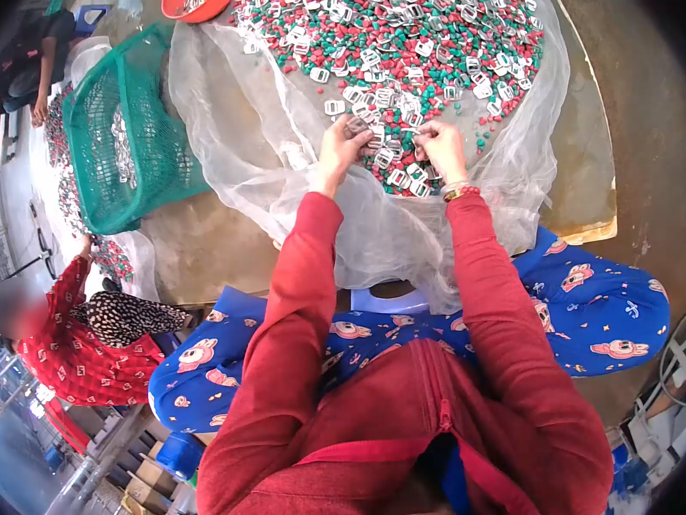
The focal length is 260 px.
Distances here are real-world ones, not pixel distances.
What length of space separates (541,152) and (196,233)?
847mm

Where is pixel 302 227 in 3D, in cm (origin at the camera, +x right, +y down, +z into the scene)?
(-5.6, -4.1, 35.7)

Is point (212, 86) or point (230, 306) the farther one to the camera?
point (212, 86)

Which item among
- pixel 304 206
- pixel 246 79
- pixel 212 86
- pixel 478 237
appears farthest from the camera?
pixel 212 86

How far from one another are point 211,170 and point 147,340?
0.577 meters

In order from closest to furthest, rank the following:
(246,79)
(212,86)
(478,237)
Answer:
(478,237)
(246,79)
(212,86)

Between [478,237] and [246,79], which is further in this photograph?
[246,79]

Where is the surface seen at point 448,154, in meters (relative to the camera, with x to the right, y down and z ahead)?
(0.159, -0.154, 0.353)

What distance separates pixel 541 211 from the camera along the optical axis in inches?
17.90

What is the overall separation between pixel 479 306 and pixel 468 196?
0.152 metres

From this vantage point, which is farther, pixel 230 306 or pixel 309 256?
pixel 230 306

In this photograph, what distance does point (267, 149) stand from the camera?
1.667ft

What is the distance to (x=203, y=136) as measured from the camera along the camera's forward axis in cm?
39.8

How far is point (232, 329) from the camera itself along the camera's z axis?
1.152ft

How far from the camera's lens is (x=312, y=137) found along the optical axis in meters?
0.473

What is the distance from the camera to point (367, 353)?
397 millimetres

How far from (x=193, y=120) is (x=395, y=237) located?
0.469 metres

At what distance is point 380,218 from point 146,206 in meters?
0.513

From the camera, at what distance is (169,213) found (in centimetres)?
62.0

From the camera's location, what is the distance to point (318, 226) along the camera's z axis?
35.3cm

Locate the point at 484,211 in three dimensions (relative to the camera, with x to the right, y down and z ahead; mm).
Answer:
(199, -65, 327)

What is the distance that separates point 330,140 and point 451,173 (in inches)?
7.45

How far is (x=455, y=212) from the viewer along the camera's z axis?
352mm
